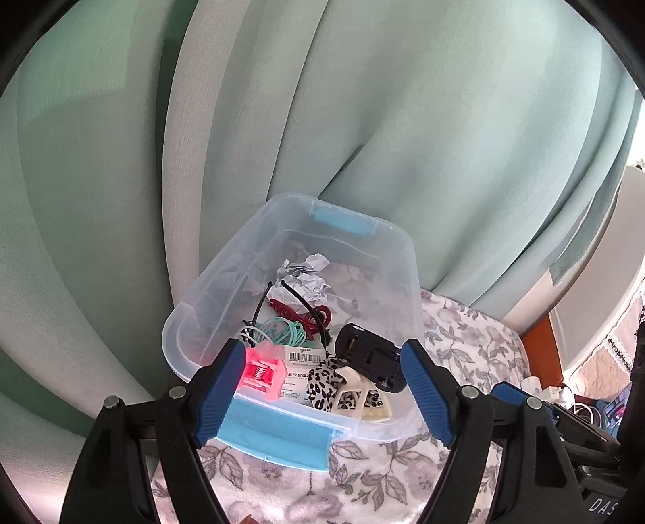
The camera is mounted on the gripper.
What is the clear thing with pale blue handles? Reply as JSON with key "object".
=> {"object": "plastic storage bin"}
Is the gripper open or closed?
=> The gripper is open, with its blue-padded jaws spread apart.
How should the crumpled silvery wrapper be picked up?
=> Pinch it lightly from above.
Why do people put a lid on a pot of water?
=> A lid traps heat, so the water boils sooner.
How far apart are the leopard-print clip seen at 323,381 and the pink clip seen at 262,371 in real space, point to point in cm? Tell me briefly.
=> Best guess: 7.3 cm.
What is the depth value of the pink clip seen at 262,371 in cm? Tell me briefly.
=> 14.2 cm, roughly.
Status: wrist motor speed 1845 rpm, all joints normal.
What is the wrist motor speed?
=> The wrist motor speed is 1845 rpm.
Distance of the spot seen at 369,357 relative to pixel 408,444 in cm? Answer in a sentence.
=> They're about 21.4 cm apart.
